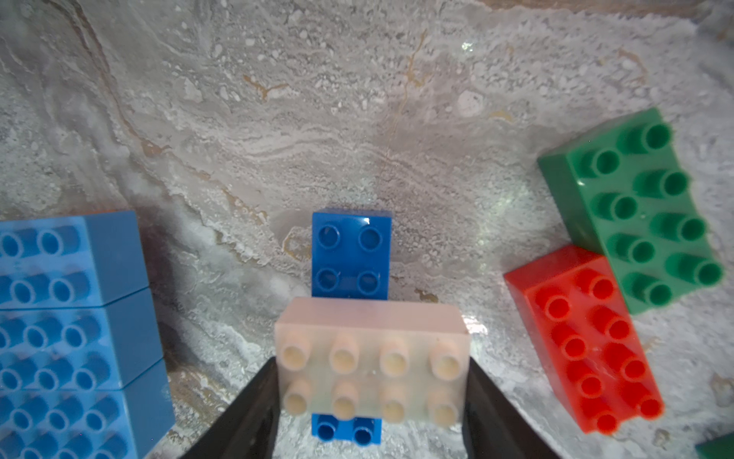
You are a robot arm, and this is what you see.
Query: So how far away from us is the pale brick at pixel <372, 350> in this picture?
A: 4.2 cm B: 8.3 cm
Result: B
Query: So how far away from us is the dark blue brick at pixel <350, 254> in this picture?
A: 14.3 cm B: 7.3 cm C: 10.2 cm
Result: C
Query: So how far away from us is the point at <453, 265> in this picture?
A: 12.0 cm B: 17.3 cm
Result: A
